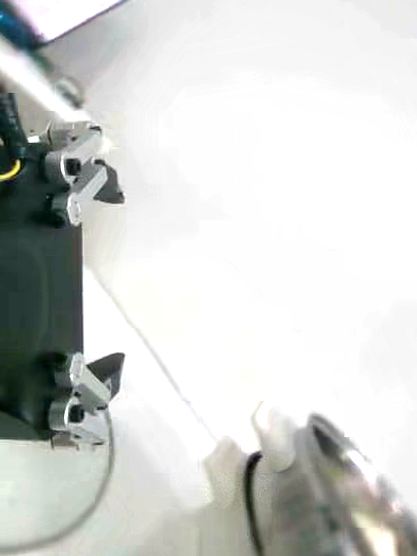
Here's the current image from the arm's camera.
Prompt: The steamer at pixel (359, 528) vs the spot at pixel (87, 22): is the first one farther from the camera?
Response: No.

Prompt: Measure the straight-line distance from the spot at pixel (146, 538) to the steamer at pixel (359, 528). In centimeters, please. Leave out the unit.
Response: 25.8

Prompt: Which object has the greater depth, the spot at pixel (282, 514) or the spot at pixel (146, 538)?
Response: spot at pixel (146, 538)

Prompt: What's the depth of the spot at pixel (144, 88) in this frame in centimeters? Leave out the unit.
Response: 77.4

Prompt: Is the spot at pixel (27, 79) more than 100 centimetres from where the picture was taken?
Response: No.

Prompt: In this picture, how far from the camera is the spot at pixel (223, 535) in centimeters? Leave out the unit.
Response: 29.6

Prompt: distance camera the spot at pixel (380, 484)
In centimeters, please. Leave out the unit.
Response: 43.2

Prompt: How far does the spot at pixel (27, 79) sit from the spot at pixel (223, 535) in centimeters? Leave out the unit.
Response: 53.9

